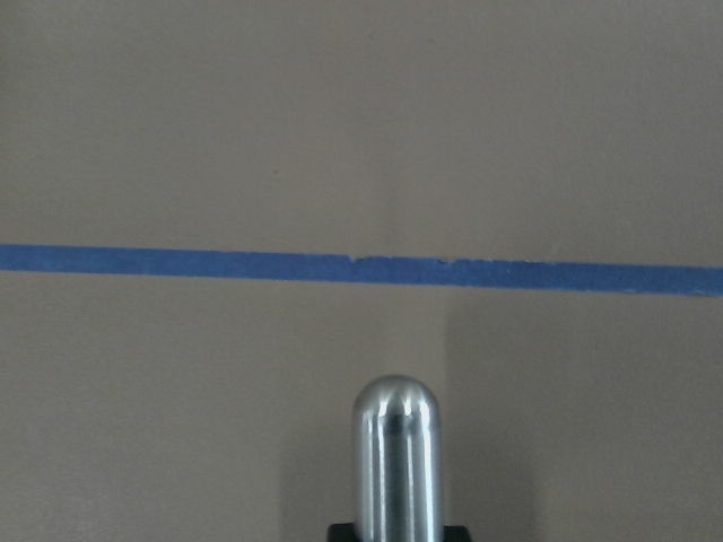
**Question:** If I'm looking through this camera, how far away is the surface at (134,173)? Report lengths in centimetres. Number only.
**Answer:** 19

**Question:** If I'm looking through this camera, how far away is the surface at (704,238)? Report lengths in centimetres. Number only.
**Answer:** 18

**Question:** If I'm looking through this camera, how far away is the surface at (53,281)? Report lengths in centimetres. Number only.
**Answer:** 20

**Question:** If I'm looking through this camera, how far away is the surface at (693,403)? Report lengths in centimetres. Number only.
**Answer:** 18

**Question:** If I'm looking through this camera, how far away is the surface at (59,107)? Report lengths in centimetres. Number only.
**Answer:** 19

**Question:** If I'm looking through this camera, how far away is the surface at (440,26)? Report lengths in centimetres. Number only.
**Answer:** 18

